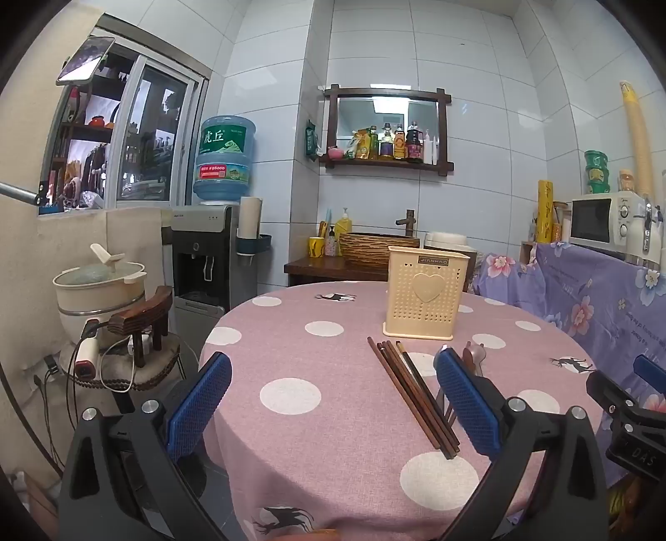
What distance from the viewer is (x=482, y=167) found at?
122.2cm

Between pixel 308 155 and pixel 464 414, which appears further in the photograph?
pixel 308 155

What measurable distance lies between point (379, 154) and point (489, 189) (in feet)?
2.261

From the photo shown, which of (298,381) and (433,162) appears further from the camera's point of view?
(433,162)

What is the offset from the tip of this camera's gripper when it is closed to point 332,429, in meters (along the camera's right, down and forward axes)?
(-0.001, 0.113, 0.091)

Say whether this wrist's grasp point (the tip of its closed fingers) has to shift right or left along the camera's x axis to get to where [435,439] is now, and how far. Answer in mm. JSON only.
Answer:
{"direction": "right", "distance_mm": 97}

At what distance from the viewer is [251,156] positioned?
1.033 meters

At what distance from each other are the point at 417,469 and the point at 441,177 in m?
1.465

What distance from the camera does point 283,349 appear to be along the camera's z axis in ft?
1.237

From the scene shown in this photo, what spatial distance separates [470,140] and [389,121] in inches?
19.93

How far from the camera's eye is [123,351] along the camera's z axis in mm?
418

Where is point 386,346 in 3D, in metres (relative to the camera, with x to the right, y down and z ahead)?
(0.084, 0.107, 0.394)

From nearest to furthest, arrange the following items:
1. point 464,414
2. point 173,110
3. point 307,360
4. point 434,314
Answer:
point 464,414 → point 307,360 → point 434,314 → point 173,110

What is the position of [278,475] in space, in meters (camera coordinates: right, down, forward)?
(-0.045, 0.160, 0.159)

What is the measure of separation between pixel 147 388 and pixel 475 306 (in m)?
0.842

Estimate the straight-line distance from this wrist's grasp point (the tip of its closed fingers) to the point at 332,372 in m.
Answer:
0.214

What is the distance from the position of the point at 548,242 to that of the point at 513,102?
95.2 centimetres

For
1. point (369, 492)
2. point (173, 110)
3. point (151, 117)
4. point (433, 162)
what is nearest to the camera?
point (369, 492)

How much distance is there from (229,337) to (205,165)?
2.791 feet

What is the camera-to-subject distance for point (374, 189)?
4.596 feet

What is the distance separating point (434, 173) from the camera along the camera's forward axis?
51.28 inches

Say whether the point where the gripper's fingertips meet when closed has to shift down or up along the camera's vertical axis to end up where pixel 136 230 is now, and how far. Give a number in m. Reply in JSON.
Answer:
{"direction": "up", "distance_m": 0.232}

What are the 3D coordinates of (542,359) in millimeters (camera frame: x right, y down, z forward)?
(373, 144, 326)

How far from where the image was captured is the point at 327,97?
1.316m

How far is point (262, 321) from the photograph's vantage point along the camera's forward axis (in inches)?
18.79

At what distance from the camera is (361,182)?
1.409 metres
